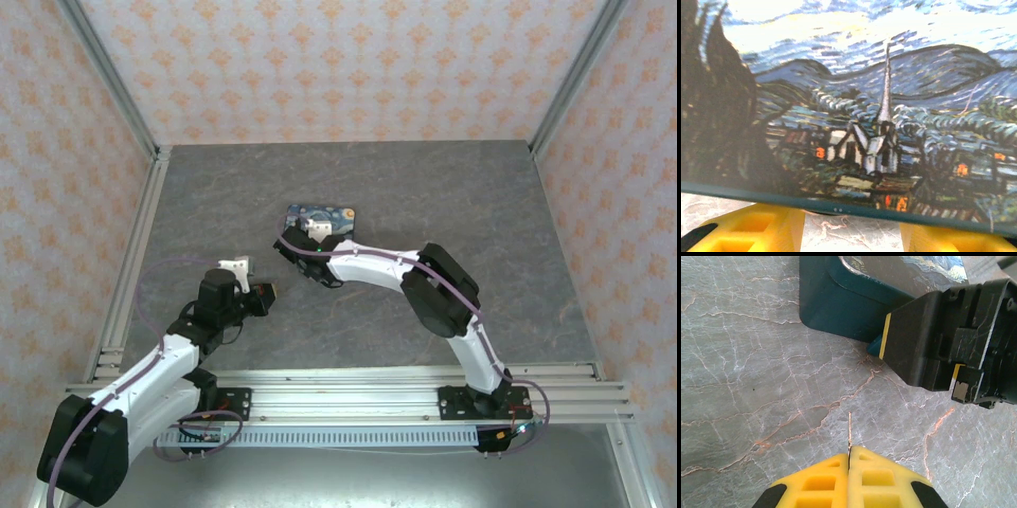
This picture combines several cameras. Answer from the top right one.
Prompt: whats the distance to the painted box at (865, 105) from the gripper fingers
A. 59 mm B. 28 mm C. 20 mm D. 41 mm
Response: A.

